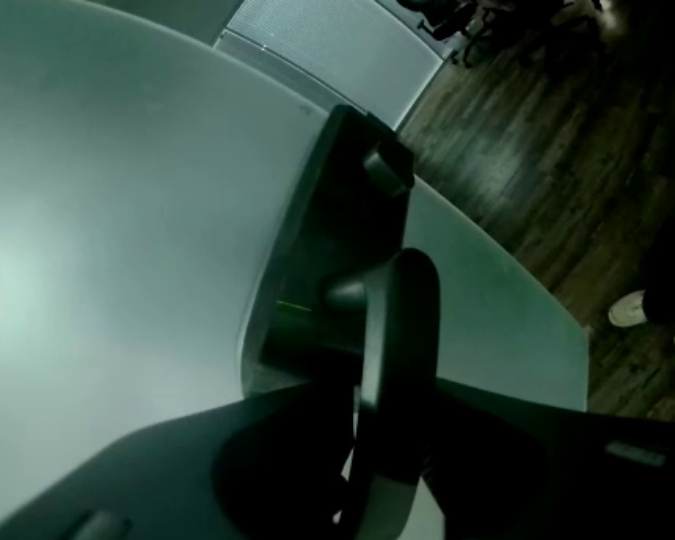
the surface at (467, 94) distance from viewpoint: 63.8 in
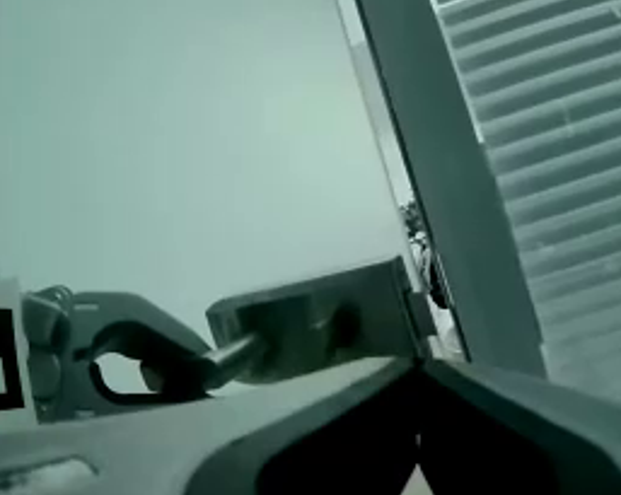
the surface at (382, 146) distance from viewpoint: 11.5 in
